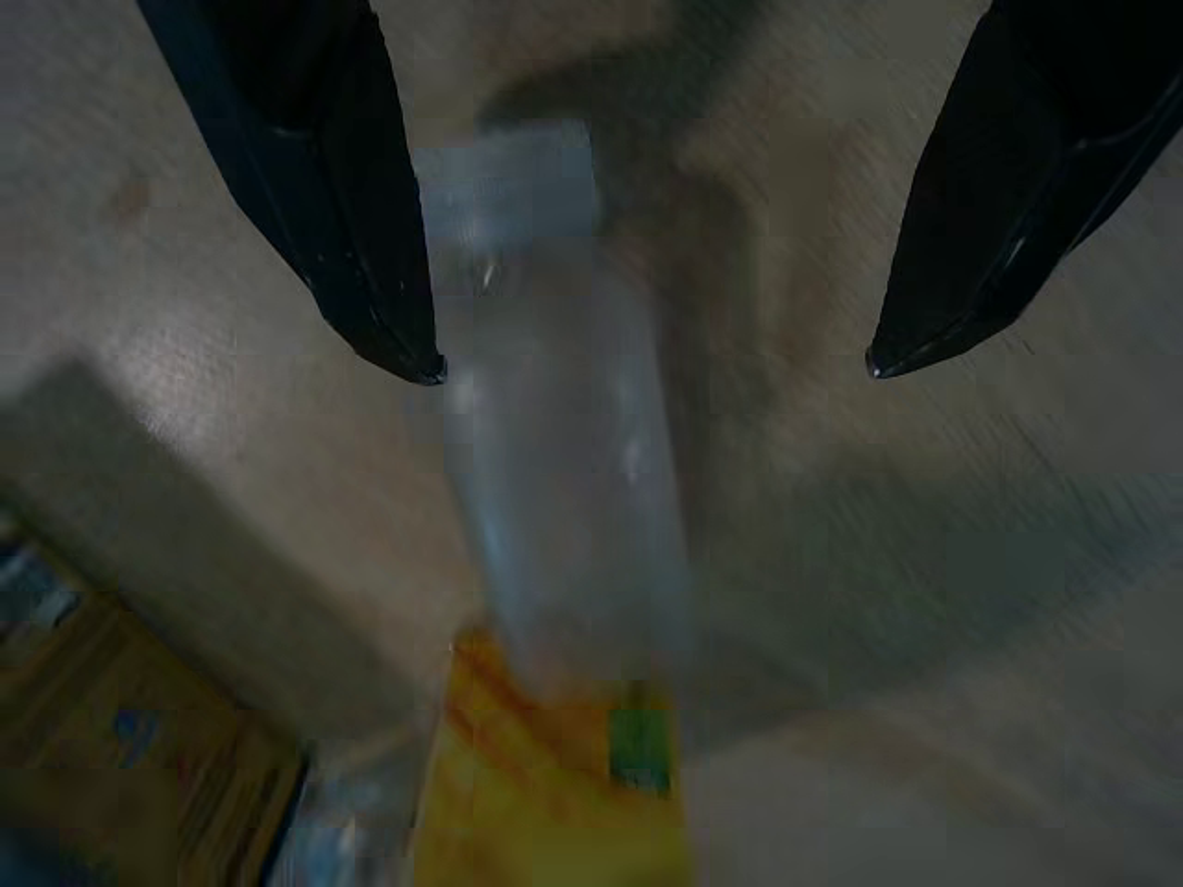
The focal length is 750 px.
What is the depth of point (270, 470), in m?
0.199
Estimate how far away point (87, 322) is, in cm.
17.8
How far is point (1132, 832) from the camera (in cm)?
27.8
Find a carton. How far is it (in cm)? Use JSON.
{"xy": [548, 784], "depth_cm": 17.7}
